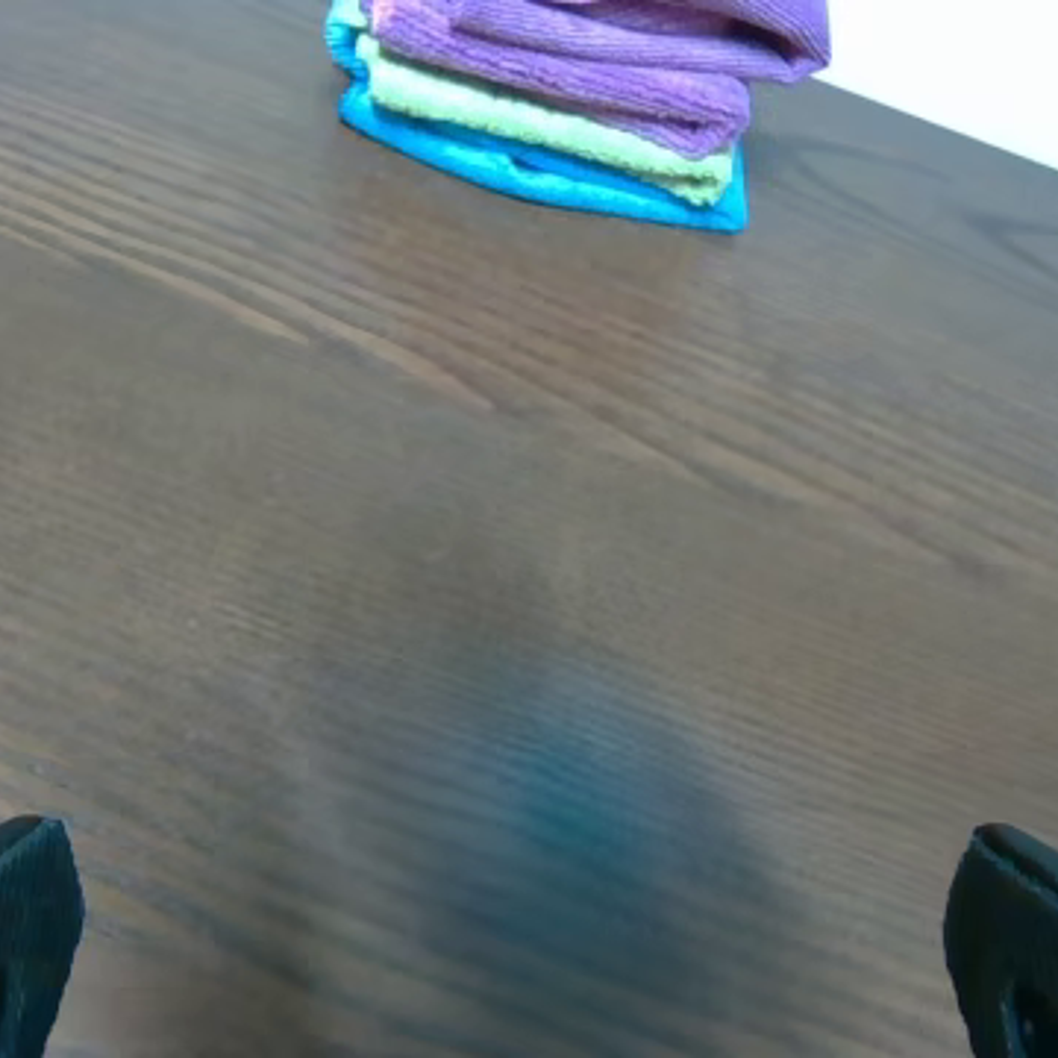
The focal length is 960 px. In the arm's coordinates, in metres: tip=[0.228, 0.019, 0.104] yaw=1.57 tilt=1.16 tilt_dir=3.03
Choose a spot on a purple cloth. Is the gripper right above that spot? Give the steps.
Purple cloth: pixel (650, 63)
Going straight down, the gripper lands: below the picture
Offset right in the picture ≈ 0.067 m
Offset up in the picture ≈ 0.324 m
Picture right, in the arm's axes = (cos(yaw), sin(yaw)) = (cos(1.57), sin(1.57)) = (0.001, 1.000)
Picture up, in the arm's axes = (-sin(yaw), cos(yaw)) = (-1.000, 0.001)
Move = offset right × picture right + offset up × picture up = 0.067 × (0.001, 1.000) + 0.324 × (-1.000, 0.001) = (-0.324, 0.067) m
New position = tip + move = (0.228, 0.019) + (-0.324, 0.067) = (-0.096, 0.086) m
Distance to move = √((-0.324)² + 0.067²) = 0.331 m
Lined up (within 0.02 m)? 0.331 ≥ 0.02, so no
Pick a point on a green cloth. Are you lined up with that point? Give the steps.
Green cloth: pixel (415, 89)
Going straight down, the gripper lands: below the picture
Offset right in the picture ≈ -0.015 m
Offset up in the picture ≈ 0.320 m
Picture right, in the arm's axes = (cos(yaw), sin(yaw)) = (cos(1.57), sin(1.57)) = (0.001, 1.000)
Picture up, in the arm's axes = (-sin(yaw), cos(yaw)) = (-1.000, 0.001)
Move = offset right × picture right + offset up × picture up = -0.015 × (0.001, 1.000) + 0.320 × (-1.000, 0.001) = (-0.320, -0.015) m
New position = tip + move = (0.228, 0.019) + (-0.320, -0.015) = (-0.092, 0.004) m
Distance to move = √((-0.320)² + (-0.015)²) = 0.320 m
Lined up (within 0.02 m)? 0.320 ≥ 0.02, so no
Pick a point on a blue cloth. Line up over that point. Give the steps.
Blue cloth: pixel (527, 171)
Going straight down, the gripper lands: below the picture
Offset right in the picture ≈ 0.034 m
Offset up in the picture ≈ 0.317 m
Picture right, in the arm's axes = (cos(yaw), sin(yaw)) = (cos(1.57), sin(1.57)) = (0.001, 1.000)
Picture up, in the arm's axes = (-sin(yaw), cos(yaw)) = (-1.000, 0.001)
Move = offset right × picture right + offset up × picture up = 0.034 × (0.001, 1.000) + 0.317 × (-1.000, 0.001) = (-0.317, 0.034) m
New position = tip + move = (0.228, 0.019) + (-0.317, 0.034) = (-0.089, 0.053) m
Distance to move = √((-0.317)² + 0.034²) = 0.319 m
Already lined up (within 0.02 m)? 0.319 ≥ 0.02, so no
